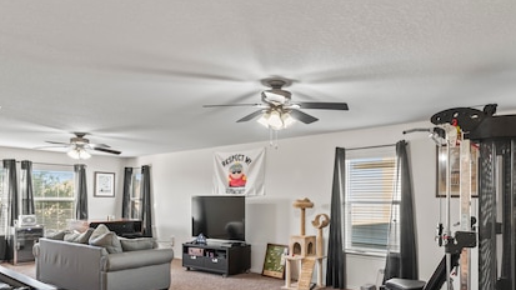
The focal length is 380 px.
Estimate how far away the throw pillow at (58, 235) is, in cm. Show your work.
Edges: (45, 237), (69, 232)
Physical size ≈ 35.7 cm
Size in pixels = √((69 − 45)² + (237 − 232)²) = 25 px
Depth = focal length × physical size / size in pixels = 380 × 35.7 / 25 = 542.6 cm
